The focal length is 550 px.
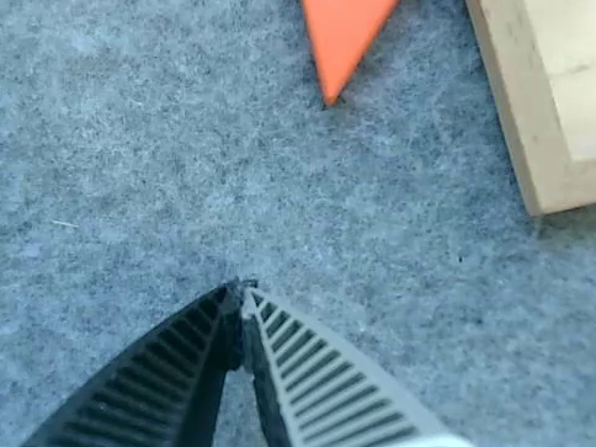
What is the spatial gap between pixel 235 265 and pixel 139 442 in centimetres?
5.6

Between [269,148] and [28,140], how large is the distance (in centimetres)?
6.2

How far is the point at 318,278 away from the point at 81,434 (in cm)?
6.4

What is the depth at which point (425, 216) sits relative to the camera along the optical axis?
0.131 metres

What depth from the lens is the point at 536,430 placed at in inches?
4.97

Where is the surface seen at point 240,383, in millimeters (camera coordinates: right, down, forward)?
(-13, 37, 130)

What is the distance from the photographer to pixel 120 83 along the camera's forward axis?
138mm

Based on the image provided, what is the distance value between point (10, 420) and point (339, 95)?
0.371 ft

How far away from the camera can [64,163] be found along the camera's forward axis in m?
0.138

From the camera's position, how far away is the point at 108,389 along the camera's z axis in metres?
0.091

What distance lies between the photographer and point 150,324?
134 millimetres

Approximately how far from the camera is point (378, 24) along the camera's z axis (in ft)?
0.413

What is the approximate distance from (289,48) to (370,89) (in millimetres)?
22

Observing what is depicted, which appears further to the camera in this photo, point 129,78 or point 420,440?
point 129,78

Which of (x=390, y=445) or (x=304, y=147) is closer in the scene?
(x=390, y=445)

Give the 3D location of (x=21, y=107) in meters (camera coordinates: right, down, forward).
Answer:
(-0.071, -0.030, 0.140)

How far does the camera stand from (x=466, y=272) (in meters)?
0.130

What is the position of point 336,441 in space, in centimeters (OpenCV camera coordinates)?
(0.6, 3.1, 8.1)

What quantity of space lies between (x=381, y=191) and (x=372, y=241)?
12 mm

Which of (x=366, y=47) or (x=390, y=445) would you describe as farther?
(x=366, y=47)

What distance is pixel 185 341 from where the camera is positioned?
0.106 metres
